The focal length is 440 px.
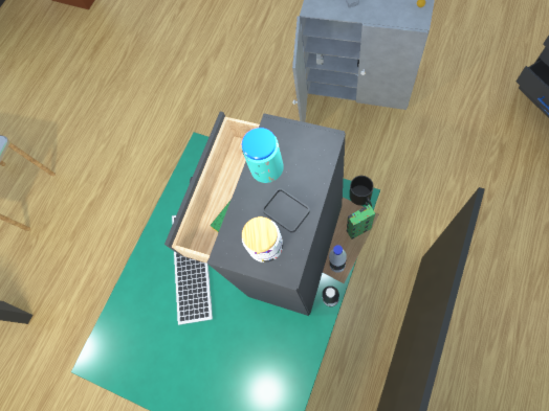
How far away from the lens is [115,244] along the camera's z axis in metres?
2.64

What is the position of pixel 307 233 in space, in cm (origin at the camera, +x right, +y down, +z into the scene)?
(8.4, 7.2, 110.4)

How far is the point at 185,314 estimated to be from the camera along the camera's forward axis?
164.2 cm

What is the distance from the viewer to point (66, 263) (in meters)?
2.64

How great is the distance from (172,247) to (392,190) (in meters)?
1.67

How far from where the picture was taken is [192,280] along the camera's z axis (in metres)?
1.68

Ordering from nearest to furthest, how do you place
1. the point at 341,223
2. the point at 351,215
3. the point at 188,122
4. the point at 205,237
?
the point at 205,237
the point at 351,215
the point at 341,223
the point at 188,122

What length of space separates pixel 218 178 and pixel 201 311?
56.9cm

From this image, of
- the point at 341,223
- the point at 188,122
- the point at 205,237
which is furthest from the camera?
the point at 188,122

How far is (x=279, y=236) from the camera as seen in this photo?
1.02 meters

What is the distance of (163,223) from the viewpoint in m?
1.80

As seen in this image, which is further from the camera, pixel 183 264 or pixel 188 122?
pixel 188 122

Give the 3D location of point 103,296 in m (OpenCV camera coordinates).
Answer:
(-0.984, 0.524, 2.537)

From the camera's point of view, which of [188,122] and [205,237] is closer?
[205,237]

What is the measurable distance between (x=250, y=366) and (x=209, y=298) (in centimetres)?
29.1

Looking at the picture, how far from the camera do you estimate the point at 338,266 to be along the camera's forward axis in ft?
5.03

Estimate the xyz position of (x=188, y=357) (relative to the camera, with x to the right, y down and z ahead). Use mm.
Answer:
(-314, 553, 1604)

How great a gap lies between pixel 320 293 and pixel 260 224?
69.7 cm

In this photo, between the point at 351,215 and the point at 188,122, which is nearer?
the point at 351,215

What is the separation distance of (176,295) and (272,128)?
81.0cm

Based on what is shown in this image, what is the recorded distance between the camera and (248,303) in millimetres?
1642

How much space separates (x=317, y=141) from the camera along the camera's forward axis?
1.19 meters

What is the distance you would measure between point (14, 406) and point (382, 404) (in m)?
1.94
